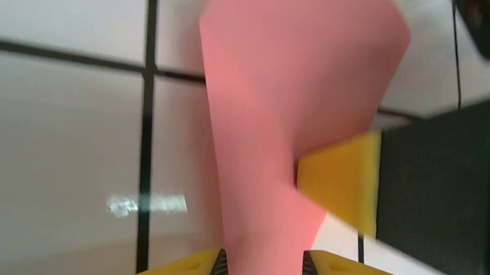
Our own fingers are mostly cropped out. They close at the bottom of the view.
(1) What's the distance between the gripper's fingertips and the paper near column 305, row 38? Measure in mm. Reply in plain English.
Solution: Straight-line range from the fingertips to the paper near column 305, row 38: 99 mm.
(2) Say how the jaws should travel, in their own frame, to arrive at the faint white scuff near column 120, row 205. Measure in mm. Use a full sentence.
Solution: To touch the faint white scuff near column 120, row 205, the robot must shift its gripper 45 mm left, 11 mm up and 13 mm forward.
